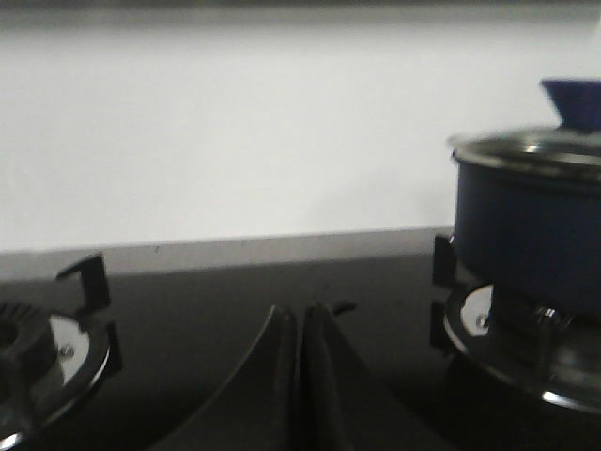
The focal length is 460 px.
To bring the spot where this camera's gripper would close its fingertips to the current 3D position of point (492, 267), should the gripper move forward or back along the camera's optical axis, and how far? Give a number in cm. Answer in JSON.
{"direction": "forward", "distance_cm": 18.4}

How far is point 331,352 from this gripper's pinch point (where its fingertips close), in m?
0.03

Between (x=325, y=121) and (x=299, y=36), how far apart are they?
0.326ft

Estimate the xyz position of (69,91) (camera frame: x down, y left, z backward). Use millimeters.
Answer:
(-125, 252, -507)

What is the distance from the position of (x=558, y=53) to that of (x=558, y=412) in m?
0.44

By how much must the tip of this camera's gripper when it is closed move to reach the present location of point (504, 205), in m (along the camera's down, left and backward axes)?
(-0.034, -0.123, -0.163)

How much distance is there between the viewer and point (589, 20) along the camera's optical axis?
55.1cm

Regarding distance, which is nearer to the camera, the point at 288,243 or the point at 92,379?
the point at 92,379

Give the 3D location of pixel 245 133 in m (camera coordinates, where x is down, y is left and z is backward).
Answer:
(-0.086, 0.065, -0.543)

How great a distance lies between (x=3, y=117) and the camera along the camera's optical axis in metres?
0.51

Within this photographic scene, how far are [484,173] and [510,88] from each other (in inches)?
13.10

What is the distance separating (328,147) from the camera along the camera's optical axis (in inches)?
22.06

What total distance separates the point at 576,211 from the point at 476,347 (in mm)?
131

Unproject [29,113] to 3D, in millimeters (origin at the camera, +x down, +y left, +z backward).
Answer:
(-102, 296, -509)

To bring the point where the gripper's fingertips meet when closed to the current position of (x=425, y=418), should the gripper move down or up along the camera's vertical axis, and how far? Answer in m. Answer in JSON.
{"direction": "down", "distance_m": 0.096}

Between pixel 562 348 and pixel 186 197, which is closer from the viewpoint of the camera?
pixel 562 348

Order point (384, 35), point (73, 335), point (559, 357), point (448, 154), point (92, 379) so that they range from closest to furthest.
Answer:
point (559, 357) < point (92, 379) < point (73, 335) < point (384, 35) < point (448, 154)

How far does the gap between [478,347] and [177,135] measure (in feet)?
1.25

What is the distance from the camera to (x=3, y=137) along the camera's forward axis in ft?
1.69

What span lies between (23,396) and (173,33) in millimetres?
379

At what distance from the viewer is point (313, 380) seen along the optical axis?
88 mm

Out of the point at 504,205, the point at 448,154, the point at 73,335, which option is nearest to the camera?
the point at 504,205

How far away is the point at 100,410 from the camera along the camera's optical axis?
0.30 meters

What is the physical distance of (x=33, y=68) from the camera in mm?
496

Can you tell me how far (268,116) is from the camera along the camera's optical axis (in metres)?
0.54

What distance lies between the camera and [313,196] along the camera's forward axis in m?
0.58

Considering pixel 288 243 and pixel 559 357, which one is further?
pixel 288 243
